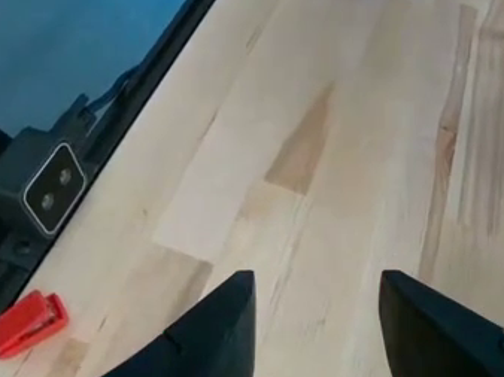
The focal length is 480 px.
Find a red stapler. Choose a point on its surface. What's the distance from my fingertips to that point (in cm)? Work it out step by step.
Where the fingertips would meet: pixel (326, 288), depth ≈ 10.9 cm
Red stapler: pixel (33, 319), depth ≈ 24.5 cm
Ahead = object depth - fingertip depth = 24.5 - 10.9 = 13.6 cm
Right of the fingertips ≈ -13.6 cm
Down from the fingertips ≈ 3.9 cm
Total distance = sqrt(ahead^2 + right^2 + down^2) = sqrt(13.6^2 + (-13.6)^2 + 3.9^2) = 19.6 cm
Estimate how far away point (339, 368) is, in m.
0.273
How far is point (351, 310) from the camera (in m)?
0.291
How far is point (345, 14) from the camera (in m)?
0.437
